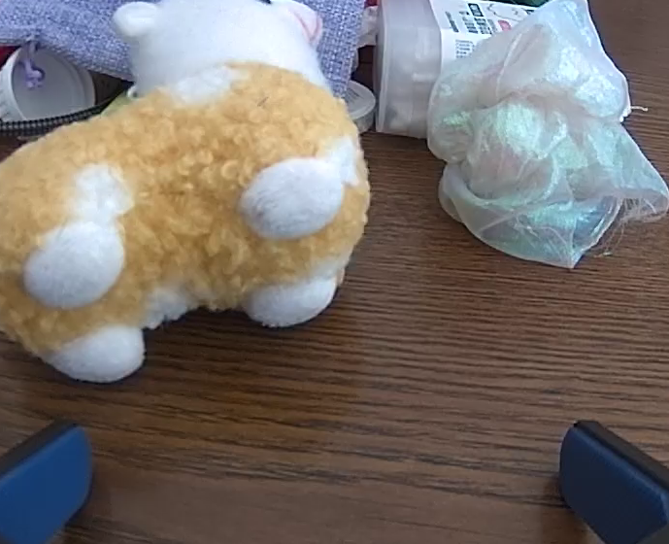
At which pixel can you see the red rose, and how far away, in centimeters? I don't see any red rose in this image.
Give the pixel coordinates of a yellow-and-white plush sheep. (171, 193)
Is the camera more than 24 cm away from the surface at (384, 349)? no
